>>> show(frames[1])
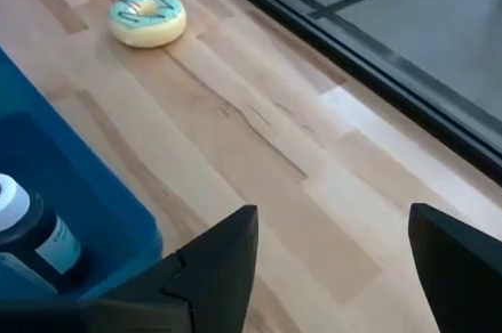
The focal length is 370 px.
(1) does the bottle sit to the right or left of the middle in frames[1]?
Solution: left
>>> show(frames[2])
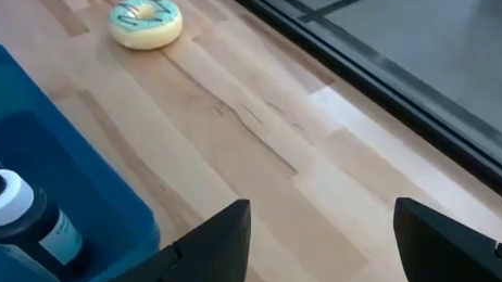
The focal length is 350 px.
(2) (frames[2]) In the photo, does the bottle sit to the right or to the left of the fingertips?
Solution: left
